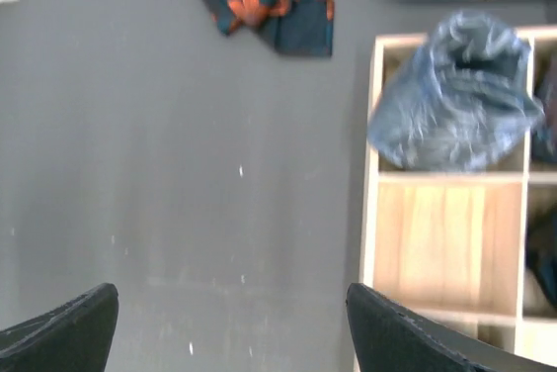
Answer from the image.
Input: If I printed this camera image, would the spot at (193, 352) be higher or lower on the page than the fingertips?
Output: lower
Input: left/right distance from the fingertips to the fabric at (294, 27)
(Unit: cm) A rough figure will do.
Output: 6 cm right
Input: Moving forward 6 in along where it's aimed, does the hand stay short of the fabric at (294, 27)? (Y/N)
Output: Y
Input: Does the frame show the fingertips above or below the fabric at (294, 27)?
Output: below
